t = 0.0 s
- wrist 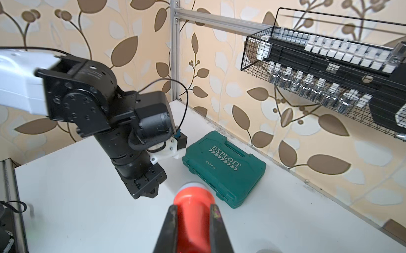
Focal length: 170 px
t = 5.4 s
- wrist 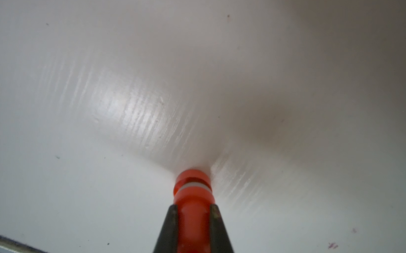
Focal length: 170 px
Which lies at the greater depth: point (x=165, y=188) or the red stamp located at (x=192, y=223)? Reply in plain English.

It's point (x=165, y=188).

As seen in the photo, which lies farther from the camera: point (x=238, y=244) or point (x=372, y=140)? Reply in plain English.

Probably point (x=238, y=244).

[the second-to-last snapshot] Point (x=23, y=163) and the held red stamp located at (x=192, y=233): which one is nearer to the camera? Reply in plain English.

The held red stamp located at (x=192, y=233) is closer to the camera.

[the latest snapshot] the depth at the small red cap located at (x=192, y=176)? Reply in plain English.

I'd estimate 11.1cm.

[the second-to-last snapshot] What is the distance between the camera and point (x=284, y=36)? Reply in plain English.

Point (x=284, y=36) sits about 49.5cm away.

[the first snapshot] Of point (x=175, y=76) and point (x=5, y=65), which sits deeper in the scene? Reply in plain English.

Point (x=175, y=76) is farther.

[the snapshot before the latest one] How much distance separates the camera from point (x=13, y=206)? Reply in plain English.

Roughly 45.2cm.

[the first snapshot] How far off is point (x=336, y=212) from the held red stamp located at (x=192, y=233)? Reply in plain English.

My estimate is 64.8cm.

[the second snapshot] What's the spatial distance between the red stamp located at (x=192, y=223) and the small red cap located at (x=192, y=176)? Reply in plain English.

I'd say 3.6cm.

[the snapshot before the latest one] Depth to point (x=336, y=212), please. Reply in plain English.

About 53.7cm from the camera.

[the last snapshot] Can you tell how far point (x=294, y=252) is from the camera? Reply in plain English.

The camera is 15.0cm from point (x=294, y=252).

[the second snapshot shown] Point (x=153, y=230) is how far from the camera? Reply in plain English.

Point (x=153, y=230) sits about 13.3cm away.

